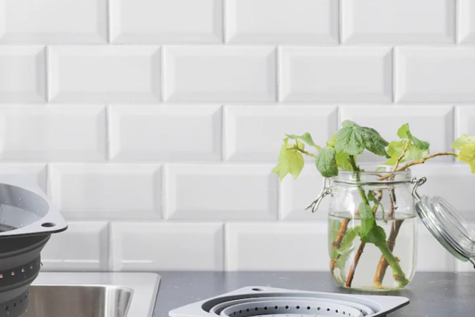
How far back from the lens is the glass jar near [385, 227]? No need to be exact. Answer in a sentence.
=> I'd say 1.5 meters.
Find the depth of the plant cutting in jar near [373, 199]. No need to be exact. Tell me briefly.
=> Maybe 1.5 meters.
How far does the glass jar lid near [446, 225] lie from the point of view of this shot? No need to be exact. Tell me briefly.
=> About 1.5 meters.
